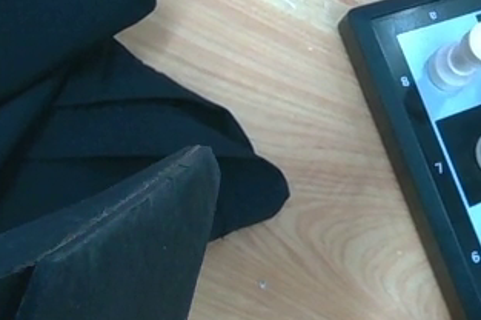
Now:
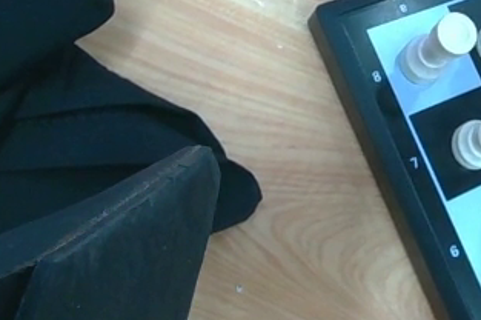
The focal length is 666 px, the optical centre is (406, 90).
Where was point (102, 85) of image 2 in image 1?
[137, 78]
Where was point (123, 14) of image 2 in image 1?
[160, 10]
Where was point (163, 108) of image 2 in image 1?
[196, 103]
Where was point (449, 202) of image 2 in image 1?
[472, 208]
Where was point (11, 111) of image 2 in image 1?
[52, 99]
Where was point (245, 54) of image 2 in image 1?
[276, 54]
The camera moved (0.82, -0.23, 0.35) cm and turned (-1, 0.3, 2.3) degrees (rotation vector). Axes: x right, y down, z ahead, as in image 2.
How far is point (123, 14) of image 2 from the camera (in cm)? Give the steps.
Same point in image 1: (160, 10)
Lens distortion: small
Corrected for the turn = (160, 10) rotated by (1, -0.3, -2.3) degrees = (152, 8)
Shift in x = 152 - 123 = 29 px
Pixels from centre = 152 - 406 = -254 px
Depth = (focal length · move right - pixels from centre · move ahead) / shift = (666 · 0.82 - (-254) · 0.35) / 29 = (546.12 - (-88.9)) / 29 = 635.02 / 29 = 21.9 cm
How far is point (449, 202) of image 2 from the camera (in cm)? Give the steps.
Same point in image 1: (472, 208)
Lens distortion: small
Corrected for the turn = (472, 208) rotated by (1, -0.3, -2.3) degrees = (473, 193)
Shift in x = 473 - 449 = 24 px
Pixels from centre = 473 - 406 = 67 px
Depth = (focal length · move right - pixels from centre · move ahead) / shift = (666 · 0.82 - 67 · 0.35) / 24 = (546.12 - 23.45) / 24 = 522.67 / 24 = 21.8 cm
